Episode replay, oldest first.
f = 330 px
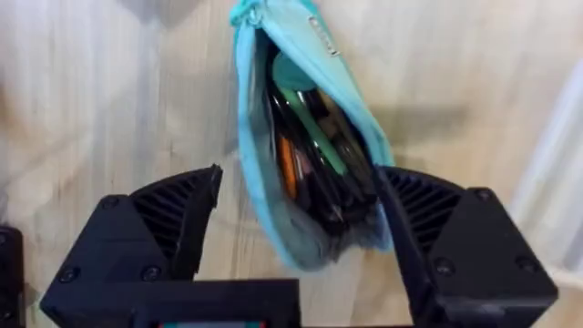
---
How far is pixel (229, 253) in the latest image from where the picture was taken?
35.8 cm

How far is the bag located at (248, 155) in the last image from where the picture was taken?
24.2 cm

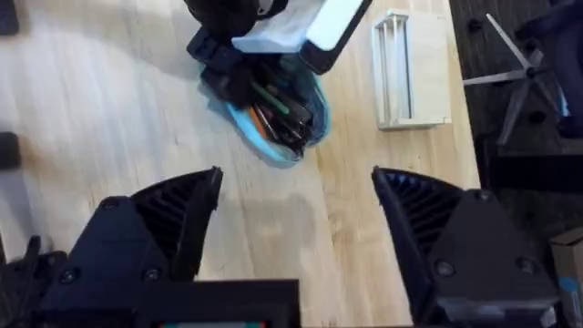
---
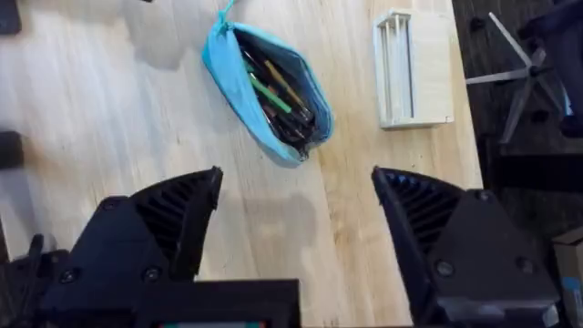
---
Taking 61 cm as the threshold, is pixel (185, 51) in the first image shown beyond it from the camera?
no

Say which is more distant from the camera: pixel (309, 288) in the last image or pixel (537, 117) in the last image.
pixel (537, 117) in the last image

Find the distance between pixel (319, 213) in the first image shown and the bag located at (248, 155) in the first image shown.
9.4 cm

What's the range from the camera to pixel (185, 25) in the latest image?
51.0 cm

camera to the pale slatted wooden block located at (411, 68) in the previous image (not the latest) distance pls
53.7 cm

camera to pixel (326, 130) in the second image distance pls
48.3 cm

